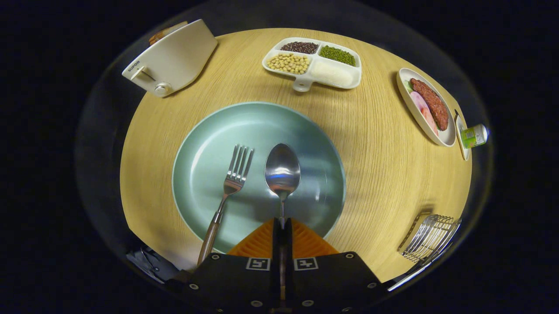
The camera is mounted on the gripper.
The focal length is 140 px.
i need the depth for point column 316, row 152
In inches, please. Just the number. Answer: 6.2
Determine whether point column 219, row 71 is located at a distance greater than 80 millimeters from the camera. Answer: Yep.
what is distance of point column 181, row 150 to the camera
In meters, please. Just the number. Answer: 0.155
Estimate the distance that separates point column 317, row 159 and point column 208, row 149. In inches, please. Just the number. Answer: 5.5
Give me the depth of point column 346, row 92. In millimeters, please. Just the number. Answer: 182
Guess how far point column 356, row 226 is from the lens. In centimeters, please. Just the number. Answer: 16.2
